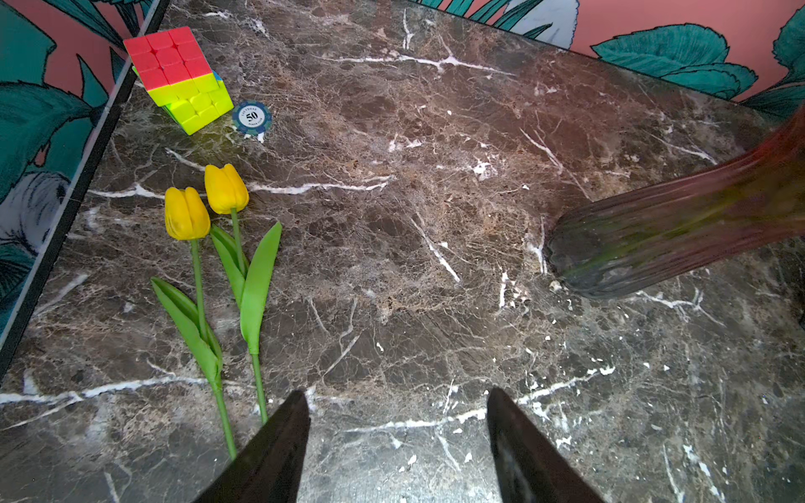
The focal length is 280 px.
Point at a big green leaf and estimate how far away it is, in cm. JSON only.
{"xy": [205, 348], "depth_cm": 23.1}
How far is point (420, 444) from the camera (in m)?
0.26
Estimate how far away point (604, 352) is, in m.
0.33
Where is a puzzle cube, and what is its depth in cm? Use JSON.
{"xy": [183, 84], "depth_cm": 25.2}
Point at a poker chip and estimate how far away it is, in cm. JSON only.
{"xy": [250, 116], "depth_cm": 31.2}
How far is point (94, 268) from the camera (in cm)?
24.5
